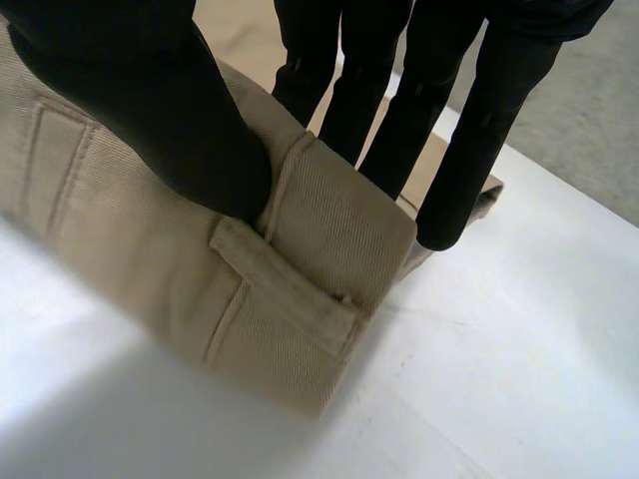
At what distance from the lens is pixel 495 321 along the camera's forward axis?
228mm

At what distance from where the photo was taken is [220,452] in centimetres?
12.4

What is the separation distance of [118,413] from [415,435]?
10.8cm

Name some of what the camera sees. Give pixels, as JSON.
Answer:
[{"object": "waistband", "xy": [344, 220]}]

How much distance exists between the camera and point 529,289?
0.895 feet

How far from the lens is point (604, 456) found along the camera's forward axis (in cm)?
18.3

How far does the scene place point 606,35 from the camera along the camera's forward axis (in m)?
0.493

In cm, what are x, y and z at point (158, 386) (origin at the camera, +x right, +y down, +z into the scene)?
(-5.2, 5.0, 13.0)

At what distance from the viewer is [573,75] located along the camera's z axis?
524 millimetres

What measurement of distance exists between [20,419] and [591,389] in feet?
0.859

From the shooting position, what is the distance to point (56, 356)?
125mm

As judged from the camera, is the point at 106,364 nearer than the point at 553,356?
Yes

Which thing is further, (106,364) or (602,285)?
(602,285)

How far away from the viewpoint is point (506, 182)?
0.446 m

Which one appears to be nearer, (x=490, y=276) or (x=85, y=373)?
(x=85, y=373)

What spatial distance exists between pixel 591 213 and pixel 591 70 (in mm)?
189

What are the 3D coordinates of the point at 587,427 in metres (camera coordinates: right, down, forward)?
(0.134, 0.095, 0.193)

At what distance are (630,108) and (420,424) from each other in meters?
0.560
